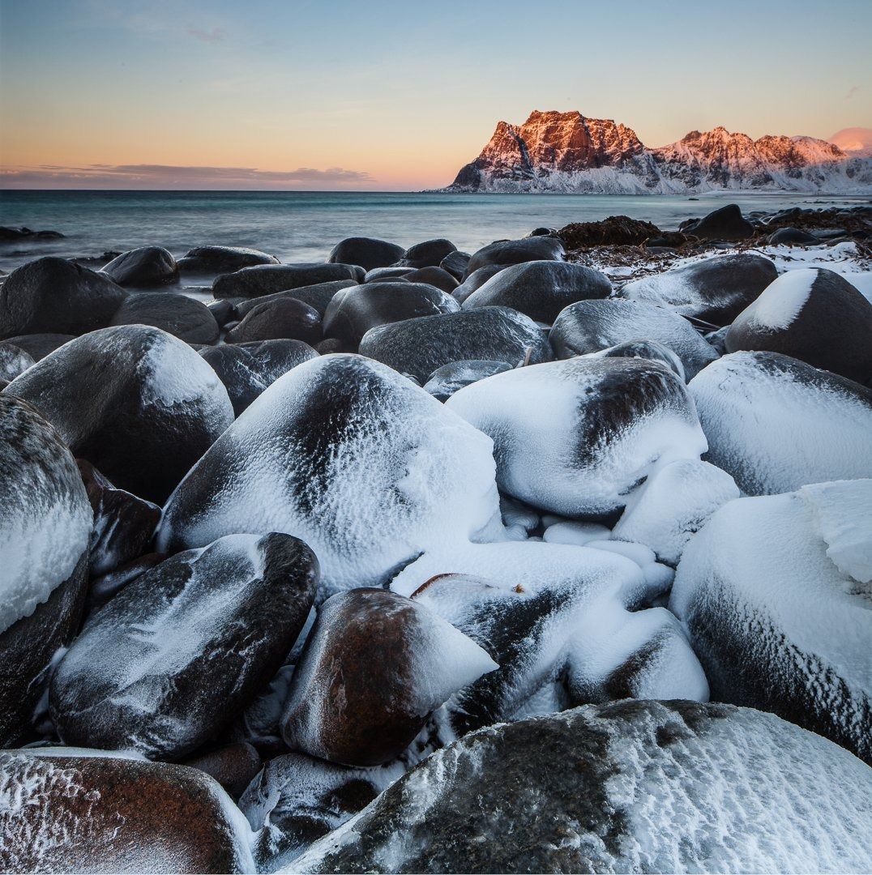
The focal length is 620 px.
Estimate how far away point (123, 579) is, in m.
1.64
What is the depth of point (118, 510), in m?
1.74
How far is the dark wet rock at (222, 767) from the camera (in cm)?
123.2
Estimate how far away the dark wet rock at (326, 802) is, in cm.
116.9
